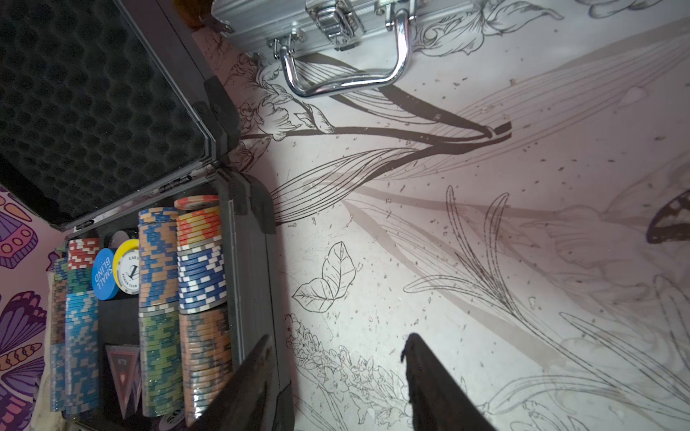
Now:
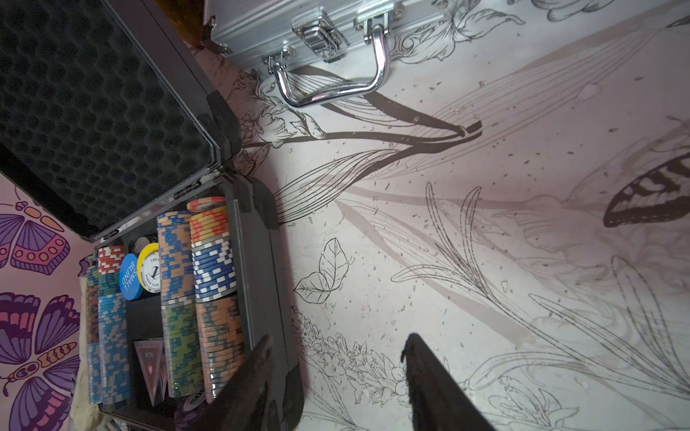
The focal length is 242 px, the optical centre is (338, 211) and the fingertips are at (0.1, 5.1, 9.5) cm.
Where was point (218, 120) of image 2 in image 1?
[215, 110]
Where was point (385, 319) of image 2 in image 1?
[395, 333]
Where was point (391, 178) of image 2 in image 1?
[407, 179]
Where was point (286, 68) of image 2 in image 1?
[294, 53]
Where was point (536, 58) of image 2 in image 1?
[575, 57]
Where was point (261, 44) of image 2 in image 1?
[267, 24]
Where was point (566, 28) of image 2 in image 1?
[610, 26]
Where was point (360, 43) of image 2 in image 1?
[378, 31]
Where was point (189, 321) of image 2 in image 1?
[171, 331]
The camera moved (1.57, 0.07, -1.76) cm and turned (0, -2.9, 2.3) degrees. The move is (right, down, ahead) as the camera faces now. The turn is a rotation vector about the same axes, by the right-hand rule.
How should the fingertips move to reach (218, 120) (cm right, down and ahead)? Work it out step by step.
Match in image 1: (215, 110)
Lens distortion: small
Without the rotation = (215, 110) rotated by (0, 2.9, -2.3) degrees = (226, 117)
Parallax in x = 226 − 218 = 8 px, too small to triangulate
Depth ≈ 20.2 cm
Right of the camera ≈ -10.1 cm
Down from the camera ≈ -7.1 cm
From the fingertips = (right, down, depth) − fingertips = (-10.1, -7.1, 20.2) − (0.1, 5.1, 9.5) = (-10.2, -12.2, 10.7) cm
Between the fingers? no
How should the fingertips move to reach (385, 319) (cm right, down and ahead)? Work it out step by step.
Match in image 1: (395, 333)
Lens distortion: small
Without the rotation = (395, 333) rotated by (0, 2.9, -2.3) degrees = (413, 332)
Parallax in x = 413 − 385 = 28 px
Pixels from centre = 413 − 338 = 75 px
Depth = (focal length × move right − pixels from centre × move ahead) / parallax = (242 × 1.57 − 75 × (-1.76)) / 28 = (379.94 − (-132)) / 28 = 511.94 / 28 = 18.3 cm
Right of the camera ≈ 3.5 cm
Down from the camera ≈ 7.6 cm
From the fingertips = (right, down, depth) − fingertips = (3.5, 7.6, 18.3) − (0.1, 5.1, 9.5) = (3.4, 2.5, 8.8) cm
Between the fingers? no
